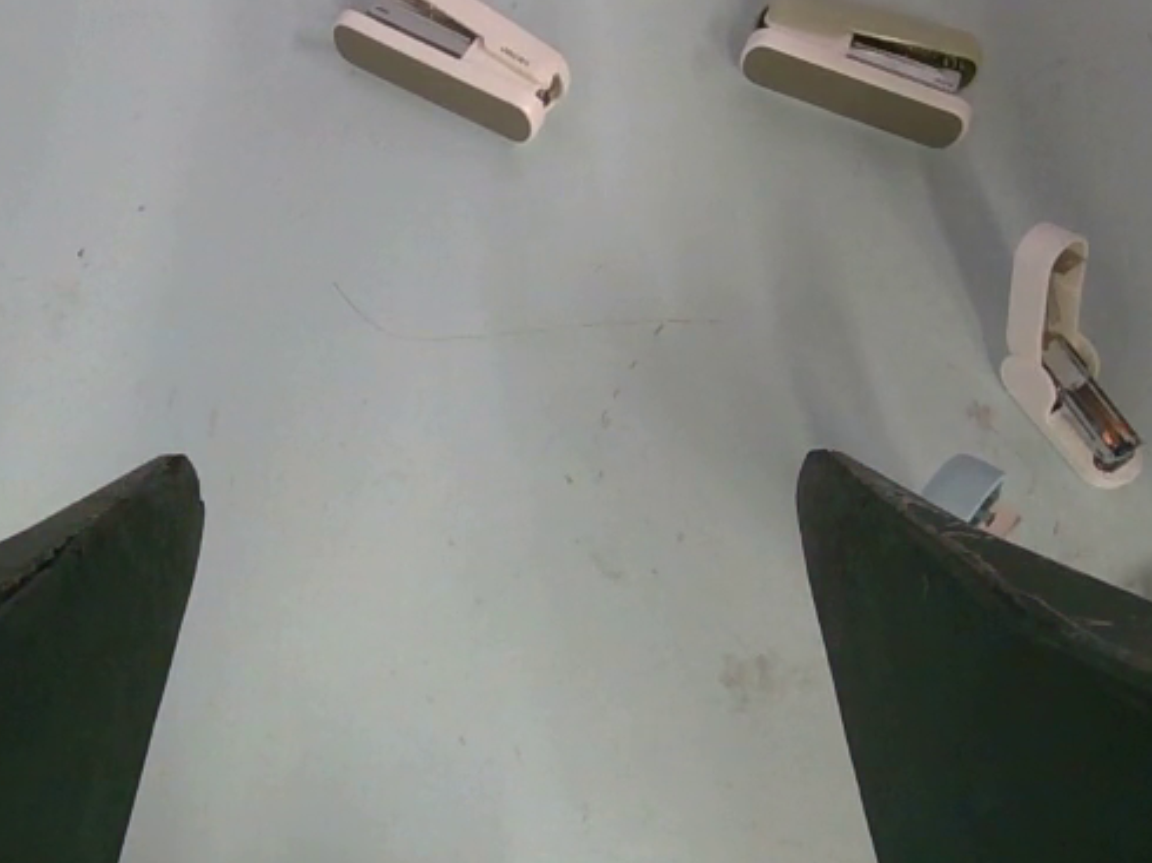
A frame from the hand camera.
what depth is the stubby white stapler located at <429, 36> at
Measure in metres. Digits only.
0.452
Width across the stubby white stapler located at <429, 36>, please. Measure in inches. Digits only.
1.9
